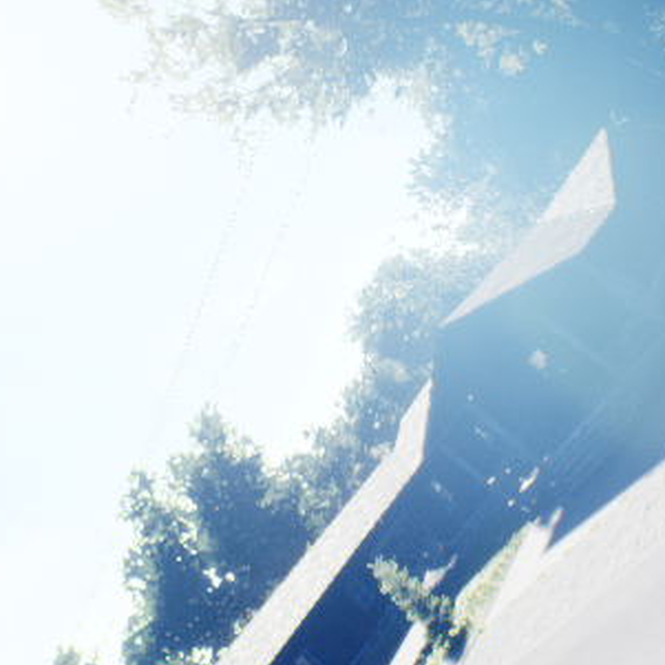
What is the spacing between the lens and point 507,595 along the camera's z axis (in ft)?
79.1

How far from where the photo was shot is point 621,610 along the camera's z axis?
14.3 m

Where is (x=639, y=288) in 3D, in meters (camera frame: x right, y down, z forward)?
(11.63, -1.87, 26.25)

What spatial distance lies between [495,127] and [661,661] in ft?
113

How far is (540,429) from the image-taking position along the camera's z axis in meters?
31.8

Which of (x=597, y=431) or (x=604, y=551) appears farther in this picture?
(x=597, y=431)

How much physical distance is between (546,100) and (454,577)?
90.5 feet

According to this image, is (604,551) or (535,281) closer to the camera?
(604,551)

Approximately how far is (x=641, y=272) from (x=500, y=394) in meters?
8.87

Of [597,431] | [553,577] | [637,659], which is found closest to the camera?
[637,659]

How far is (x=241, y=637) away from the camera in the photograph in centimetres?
4557

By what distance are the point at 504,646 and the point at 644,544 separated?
6381 millimetres

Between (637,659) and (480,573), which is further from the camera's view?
(480,573)

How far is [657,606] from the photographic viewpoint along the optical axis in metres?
13.0

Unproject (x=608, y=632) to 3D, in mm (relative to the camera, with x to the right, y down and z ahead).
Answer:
(5194, 5327, 14291)

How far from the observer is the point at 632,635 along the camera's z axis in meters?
13.2

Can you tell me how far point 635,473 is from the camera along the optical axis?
19394mm

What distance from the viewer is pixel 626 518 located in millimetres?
17496

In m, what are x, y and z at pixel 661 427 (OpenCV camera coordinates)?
(9.08, 2.36, 19.85)

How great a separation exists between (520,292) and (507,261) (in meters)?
5.20

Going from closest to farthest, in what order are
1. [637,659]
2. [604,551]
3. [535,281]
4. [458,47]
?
1. [637,659]
2. [604,551]
3. [535,281]
4. [458,47]

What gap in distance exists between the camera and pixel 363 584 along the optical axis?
45.3 metres

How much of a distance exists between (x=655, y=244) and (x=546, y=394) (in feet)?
27.7
